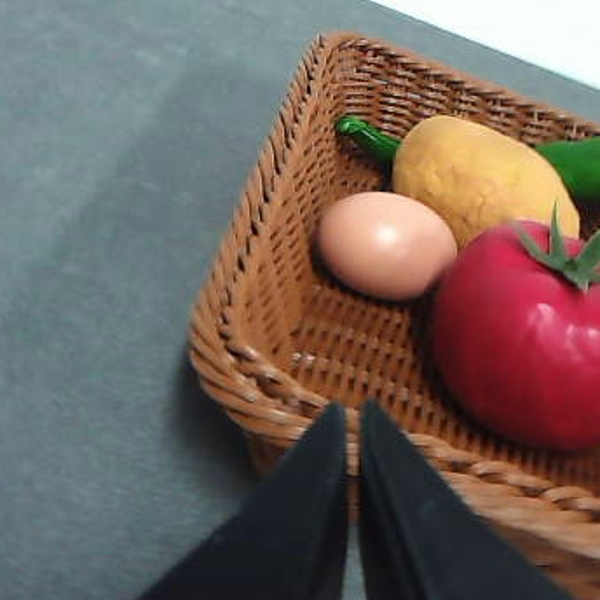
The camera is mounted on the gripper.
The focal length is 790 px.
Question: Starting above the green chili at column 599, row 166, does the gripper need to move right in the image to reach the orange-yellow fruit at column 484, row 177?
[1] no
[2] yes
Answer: [1] no

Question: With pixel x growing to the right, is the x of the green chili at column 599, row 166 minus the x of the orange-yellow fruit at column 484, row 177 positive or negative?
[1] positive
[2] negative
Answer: [1] positive

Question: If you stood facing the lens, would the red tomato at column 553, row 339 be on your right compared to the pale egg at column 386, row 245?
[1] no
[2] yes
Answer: [1] no

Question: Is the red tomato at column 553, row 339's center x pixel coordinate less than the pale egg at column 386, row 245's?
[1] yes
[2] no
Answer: [2] no

